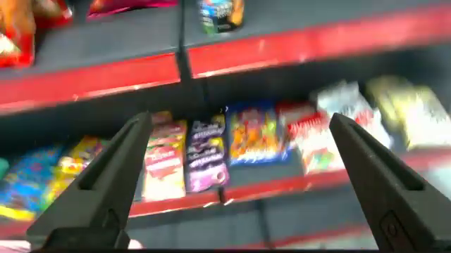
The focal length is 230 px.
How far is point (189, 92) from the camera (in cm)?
71.4
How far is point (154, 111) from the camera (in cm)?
75.1
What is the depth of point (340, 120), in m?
0.116
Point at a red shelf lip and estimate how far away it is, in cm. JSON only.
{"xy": [411, 27], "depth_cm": 31.0}
